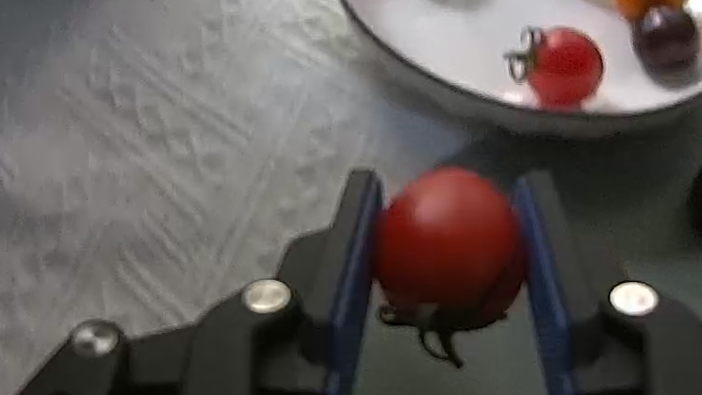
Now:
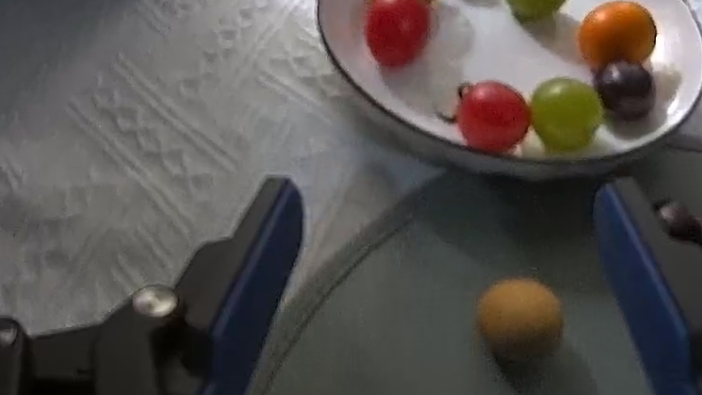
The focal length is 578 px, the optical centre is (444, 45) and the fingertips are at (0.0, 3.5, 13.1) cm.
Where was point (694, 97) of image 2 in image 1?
out of view
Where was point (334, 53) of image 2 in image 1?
[355, 11]
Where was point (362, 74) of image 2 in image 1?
[387, 32]
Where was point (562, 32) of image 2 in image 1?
out of view
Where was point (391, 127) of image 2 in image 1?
[424, 89]
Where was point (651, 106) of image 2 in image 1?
[696, 53]
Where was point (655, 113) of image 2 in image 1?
[700, 60]
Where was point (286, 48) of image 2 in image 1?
[296, 10]
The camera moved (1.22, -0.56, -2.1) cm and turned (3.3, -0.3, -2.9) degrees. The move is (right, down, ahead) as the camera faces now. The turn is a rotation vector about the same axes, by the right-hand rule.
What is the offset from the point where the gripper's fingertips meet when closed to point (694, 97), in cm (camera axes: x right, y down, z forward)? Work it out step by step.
Match in image 1: out of view, so can't triangulate
Estimated depth ≈ 22.1 cm
Right of the camera ≈ 10.3 cm
Down from the camera ≈ 2.1 cm
Offset = (right, down, depth) - fingertips = (10.3, 2.1, 22.1) - (0.0, 3.5, 13.1) = (10.3, -1.4, 9.0) cm
Would the fingertips close on that exact spot? no
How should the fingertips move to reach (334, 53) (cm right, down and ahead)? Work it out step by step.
Match in image 1: (355, 11)
Lens distortion: small
Without the rotation = (355, 11) rotated by (-3.3, 0.3, 2.9) degrees = (359, 40)
Disparity in x = 359 - 334 = 25 px
Pixels from centre = 359 - 444 = -85 px
Depth = (focal length × move right - pixels from centre × move ahead) / disparity = (578 × 1.22 - (-85) × (-2.1)) / 25 = (705.16 - 178.5) / 25 = 526.66 / 25 = 21.1 cm
Right of the camera = (x - centre x) × depth / focal length = (334 - 444) × 21.1 / 578 = -4.0 cm
Down from the camera = (y - centre y) × depth / focal length = (53 - 45) × 21.1 / 578 = 0.3 cm
Offset = (right, down, depth) - fingertips = (-4.0, 0.3, 21.1) - (0.0, 3.5, 13.1) = (-4.0, -3.2, 8.0) cm
Would the fingertips close on that exact spot? no
